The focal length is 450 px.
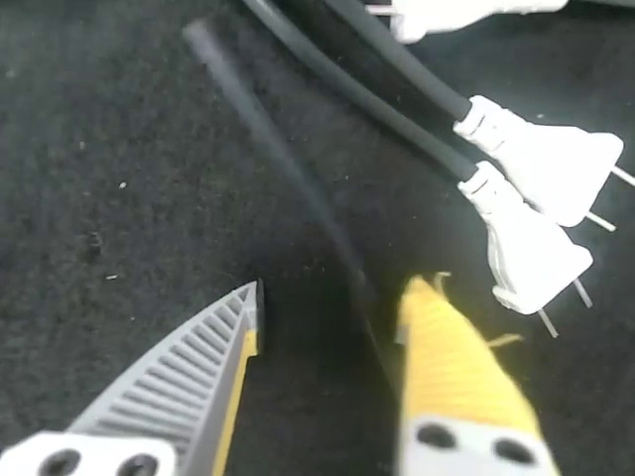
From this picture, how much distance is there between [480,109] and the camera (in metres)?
0.099

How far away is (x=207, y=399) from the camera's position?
0.276 ft

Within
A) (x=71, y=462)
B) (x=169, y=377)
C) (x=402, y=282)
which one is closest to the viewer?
(x=71, y=462)

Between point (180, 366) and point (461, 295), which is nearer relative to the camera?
point (180, 366)

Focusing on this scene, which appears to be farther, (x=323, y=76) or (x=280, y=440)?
(x=280, y=440)

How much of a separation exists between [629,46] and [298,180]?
8.8 centimetres

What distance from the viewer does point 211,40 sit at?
95 millimetres

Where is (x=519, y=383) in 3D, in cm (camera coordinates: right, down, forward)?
(6.3, 4.5, 13.3)

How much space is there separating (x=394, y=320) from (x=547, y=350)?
0.160 feet

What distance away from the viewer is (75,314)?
0.351 ft

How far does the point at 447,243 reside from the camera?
117mm

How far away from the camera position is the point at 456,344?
9.7 cm

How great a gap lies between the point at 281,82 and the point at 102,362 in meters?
0.080

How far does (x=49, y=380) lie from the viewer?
11.1cm

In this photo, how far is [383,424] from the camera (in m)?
0.130

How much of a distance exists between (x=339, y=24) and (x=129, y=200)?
60 mm

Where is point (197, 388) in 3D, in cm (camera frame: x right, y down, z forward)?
(-2.1, 3.0, 8.7)

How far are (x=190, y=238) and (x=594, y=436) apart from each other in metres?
0.142

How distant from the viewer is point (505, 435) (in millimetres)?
73

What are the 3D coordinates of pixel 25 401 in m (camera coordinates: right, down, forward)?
(-0.069, 0.042, 0.111)

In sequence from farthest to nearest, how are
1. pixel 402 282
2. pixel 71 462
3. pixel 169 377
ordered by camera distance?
pixel 402 282 > pixel 169 377 > pixel 71 462

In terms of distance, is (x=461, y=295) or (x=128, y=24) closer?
(x=128, y=24)

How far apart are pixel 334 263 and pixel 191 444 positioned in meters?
0.054
